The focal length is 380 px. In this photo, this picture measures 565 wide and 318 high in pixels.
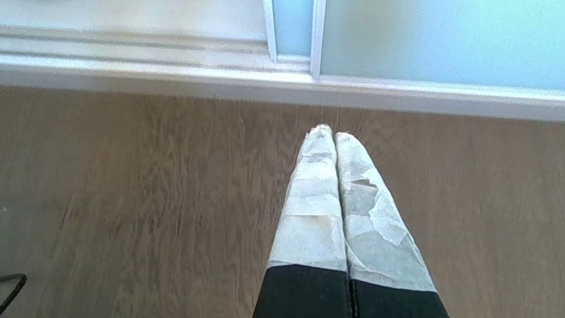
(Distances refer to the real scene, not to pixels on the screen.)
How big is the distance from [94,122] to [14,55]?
20.5 centimetres

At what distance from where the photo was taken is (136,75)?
778 mm

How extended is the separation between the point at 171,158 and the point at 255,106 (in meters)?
0.205

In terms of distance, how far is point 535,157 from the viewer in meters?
0.757

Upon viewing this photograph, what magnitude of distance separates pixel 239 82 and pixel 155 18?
0.770 feet

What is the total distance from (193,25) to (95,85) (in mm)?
248

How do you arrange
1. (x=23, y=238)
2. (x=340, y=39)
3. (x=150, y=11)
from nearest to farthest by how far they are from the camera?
(x=340, y=39) → (x=23, y=238) → (x=150, y=11)

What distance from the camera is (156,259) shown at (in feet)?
2.288

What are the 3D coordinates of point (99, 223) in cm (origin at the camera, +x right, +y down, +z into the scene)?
(-34.8, 12.2, 72.4)

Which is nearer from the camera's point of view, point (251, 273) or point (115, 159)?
point (251, 273)

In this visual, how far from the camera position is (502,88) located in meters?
0.709

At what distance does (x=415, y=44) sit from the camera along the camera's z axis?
62.7cm

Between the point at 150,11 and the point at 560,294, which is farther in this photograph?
the point at 150,11

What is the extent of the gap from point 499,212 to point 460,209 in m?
0.078

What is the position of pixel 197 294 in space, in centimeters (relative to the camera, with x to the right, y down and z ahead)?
(-15.1, 24.3, 67.2)

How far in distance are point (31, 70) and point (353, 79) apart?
0.661m

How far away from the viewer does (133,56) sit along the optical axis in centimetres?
77.8

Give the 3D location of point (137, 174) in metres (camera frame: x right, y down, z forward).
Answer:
(-0.289, 0.031, 0.761)

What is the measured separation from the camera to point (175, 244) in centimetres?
70.7

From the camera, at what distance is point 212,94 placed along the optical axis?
809mm

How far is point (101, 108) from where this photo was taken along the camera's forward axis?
2.684 feet

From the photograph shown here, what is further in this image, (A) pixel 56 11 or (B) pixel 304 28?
(A) pixel 56 11

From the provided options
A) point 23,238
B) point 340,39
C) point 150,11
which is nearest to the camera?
point 340,39
